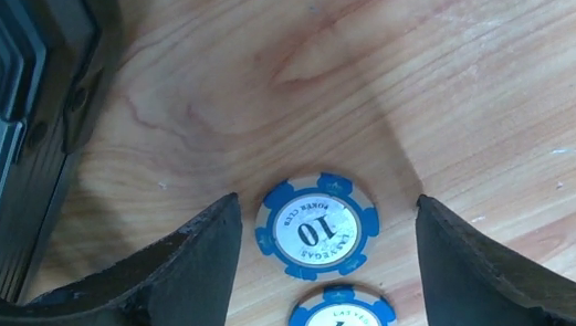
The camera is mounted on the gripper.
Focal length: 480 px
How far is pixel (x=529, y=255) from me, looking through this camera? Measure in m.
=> I'd estimate 0.155 metres.
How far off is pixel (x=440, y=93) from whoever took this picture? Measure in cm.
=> It's about 13.3 centimetres away.
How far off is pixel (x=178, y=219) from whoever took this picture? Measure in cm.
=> Roughly 15.8 centimetres.
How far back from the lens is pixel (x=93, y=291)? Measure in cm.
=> It's roughly 7.8 centimetres from the lens.
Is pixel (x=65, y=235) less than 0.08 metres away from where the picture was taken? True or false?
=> False
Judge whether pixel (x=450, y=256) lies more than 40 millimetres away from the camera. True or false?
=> True
